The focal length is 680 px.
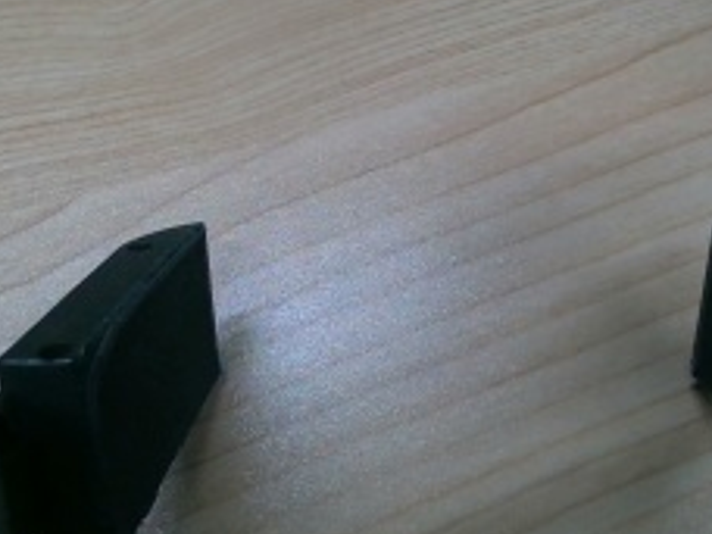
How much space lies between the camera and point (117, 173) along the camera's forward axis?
122 mm

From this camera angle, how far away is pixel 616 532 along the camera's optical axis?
0.094 m

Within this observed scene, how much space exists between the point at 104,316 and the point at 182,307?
0.014 meters

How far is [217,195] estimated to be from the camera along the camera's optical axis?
11.9 cm

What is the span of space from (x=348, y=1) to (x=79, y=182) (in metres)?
0.065

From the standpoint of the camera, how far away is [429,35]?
0.135m

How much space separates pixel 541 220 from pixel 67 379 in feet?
0.266

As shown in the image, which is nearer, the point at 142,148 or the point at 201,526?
the point at 201,526

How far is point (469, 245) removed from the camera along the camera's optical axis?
0.114 m

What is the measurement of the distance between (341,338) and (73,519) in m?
0.049

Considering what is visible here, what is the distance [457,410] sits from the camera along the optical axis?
0.335 feet

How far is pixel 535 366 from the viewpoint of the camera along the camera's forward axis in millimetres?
105

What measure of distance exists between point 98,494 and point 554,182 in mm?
88

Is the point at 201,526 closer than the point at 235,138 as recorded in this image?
Yes

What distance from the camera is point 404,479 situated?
0.322 feet

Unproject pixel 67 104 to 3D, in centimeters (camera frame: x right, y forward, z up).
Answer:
(-5.4, 12.9, 3.1)

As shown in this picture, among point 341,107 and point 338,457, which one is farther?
point 341,107

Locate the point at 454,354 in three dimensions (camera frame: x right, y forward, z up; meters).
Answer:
(0.015, 0.106, -0.014)

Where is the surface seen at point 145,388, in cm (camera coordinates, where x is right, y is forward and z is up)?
(-2.2, 7.3, -1.3)

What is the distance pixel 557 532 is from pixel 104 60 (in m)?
0.116

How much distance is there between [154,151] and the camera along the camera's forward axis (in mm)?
124
